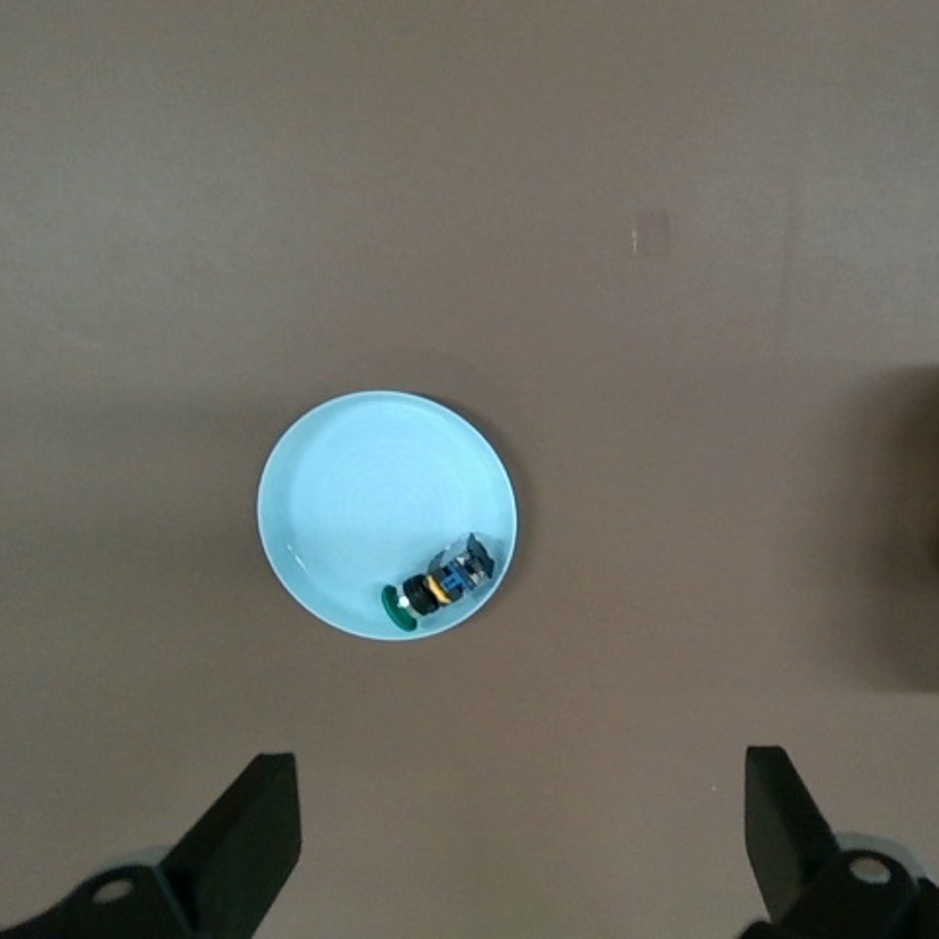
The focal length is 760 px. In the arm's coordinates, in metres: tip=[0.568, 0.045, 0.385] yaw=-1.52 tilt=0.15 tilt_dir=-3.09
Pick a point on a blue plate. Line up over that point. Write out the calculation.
Blue plate: pixel (355, 501)
Spot straight below the gripper: (560, 437)
Error right in the image ≈ -0.151 m
Error up in the image ≈ -0.044 m
Image right, in the arm's axes = (cos(yaw), sin(yaw)) = (cos(-1.52), sin(-1.52)) = (0.051, -0.999)
Image up, in the arm's axes = (-sin(yaw), cos(yaw)) = (0.999, 0.051)
Move = error right * image right + error up * image up = -0.151 * (0.051, -0.999) + (-0.044) * (0.999, 0.051) = (-0.052, 0.149) m
Target = tip + move = (0.568, 0.045) + (-0.052, 0.149) = (0.516, 0.194) m
Length of the move = sqrt((-0.052)^2 + 0.149^2) = 0.158 m
Already lined up (within 0.02 m)? 0.158 >= 0.02, so no
